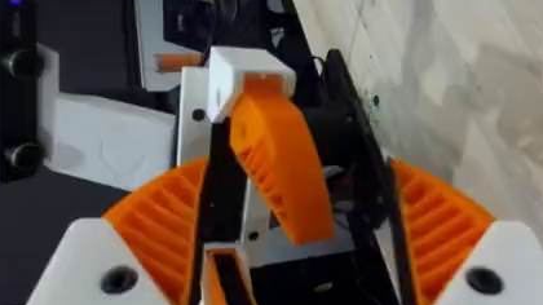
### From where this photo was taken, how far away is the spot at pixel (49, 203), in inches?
75.1 inches

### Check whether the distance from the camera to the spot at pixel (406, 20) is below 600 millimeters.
Yes

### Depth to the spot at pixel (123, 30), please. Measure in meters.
2.134 meters

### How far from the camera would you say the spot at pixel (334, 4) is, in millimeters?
528 millimeters

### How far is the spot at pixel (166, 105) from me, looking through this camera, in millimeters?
369 millimeters

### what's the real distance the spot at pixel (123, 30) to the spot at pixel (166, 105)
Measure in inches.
75.8 inches

